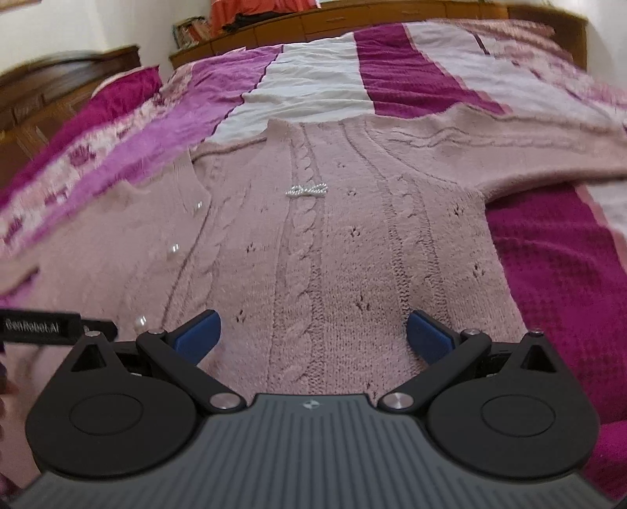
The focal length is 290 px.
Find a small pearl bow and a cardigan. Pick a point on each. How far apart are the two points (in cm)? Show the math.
Small pearl bow: pixel (307, 191), depth: about 24.1 cm
Cardigan: pixel (333, 243), depth: about 18.7 cm
Difference across the image: about 4.7 cm
Depth difference = 24.1 - 18.7 = 5.4 cm
Straight-line distance = sqrt(difference across the image^2 + depth difference^2) = sqrt(4.7^2 + 5.4^2) = 7.2 cm
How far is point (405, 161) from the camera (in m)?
0.247
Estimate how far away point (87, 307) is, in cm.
19.9
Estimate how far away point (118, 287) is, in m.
0.208
